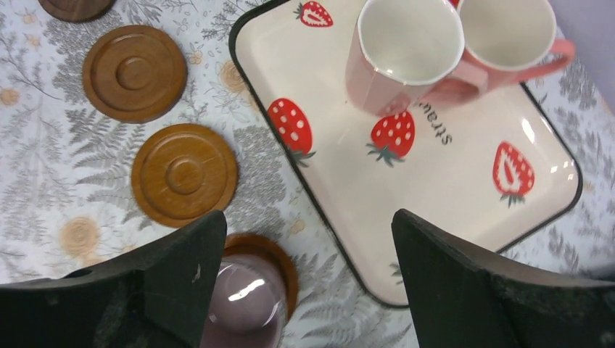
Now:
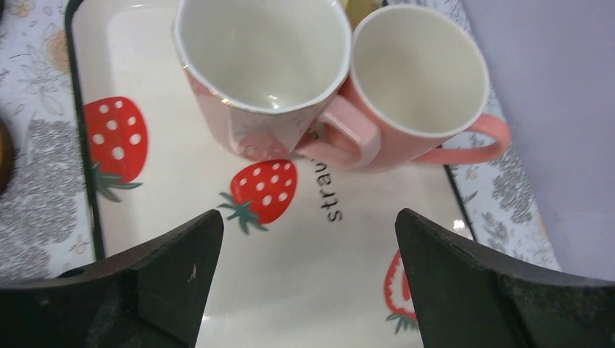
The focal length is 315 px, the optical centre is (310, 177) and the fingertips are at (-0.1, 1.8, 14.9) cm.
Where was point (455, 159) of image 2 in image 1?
[532, 75]
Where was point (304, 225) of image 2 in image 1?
[427, 151]
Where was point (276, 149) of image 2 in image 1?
[404, 104]
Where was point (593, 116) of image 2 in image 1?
out of view
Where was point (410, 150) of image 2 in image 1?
[501, 80]
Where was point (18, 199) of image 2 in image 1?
[248, 181]
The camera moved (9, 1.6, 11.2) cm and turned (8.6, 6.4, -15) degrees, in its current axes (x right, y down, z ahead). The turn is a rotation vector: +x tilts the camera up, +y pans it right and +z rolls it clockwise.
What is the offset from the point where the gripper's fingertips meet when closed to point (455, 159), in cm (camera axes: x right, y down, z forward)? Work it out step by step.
Same point in image 1: (532, 75)
Lens distortion: small, but the point shifts too little to triangulate reliably
Estimated depth ≈ 22.0 cm
Right of the camera = (x - centre x) * depth / focal length = (455 - 310) * 22.0 / 315 = 10.1 cm
Down from the camera = (y - centre y) * depth / focal length = (159 - 177) * 22.0 / 315 = -1.3 cm
Offset = (right, down, depth) - fingertips = (10.1, -1.3, 22.0) - (-0.1, 1.8, 14.9) = (10.2, -3.1, 7.1) cm
Would the fingertips close on that exact spot? no
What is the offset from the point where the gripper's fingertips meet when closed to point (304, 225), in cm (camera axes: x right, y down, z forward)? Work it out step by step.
Same point in image 1: (427, 151)
Lens distortion: small
Without the rotation = (427, 151) rotated by (-8.6, -6.4, 15) degrees = (386, 224)
Parallax in x = 386 - 304 = 82 px
Pixels from centre = 386 - 310 = 76 px
Depth = (focal length * move right - pixels from centre * move ahead) / parallax = (315 * 9 - 76 * 11.2) / 82 = (2835 - 851.2) / 82 = 1983.8 / 82 = 24.2 cm
Right of the camera = (x - centre x) * depth / focal length = (304 - 310) * 24.2 / 315 = -0.5 cm
Down from the camera = (y - centre y) * depth / focal length = (225 - 177) * 24.2 / 315 = 3.7 cm
Offset = (right, down, depth) - fingertips = (-0.5, 3.7, 24.2) - (-0.1, 1.8, 14.9) = (-0.4, 1.9, 9.3) cm
Would the fingertips close on that exact spot? no
